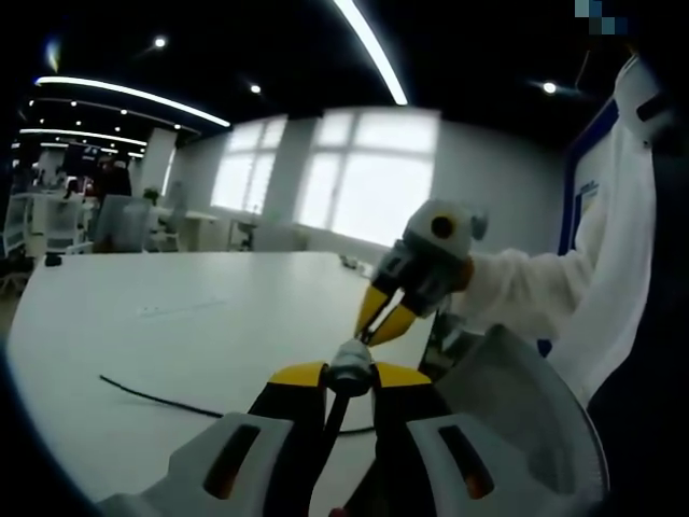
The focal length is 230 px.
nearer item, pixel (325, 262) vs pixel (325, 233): pixel (325, 262)
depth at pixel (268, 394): 0.07 metres
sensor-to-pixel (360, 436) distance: 0.28 metres
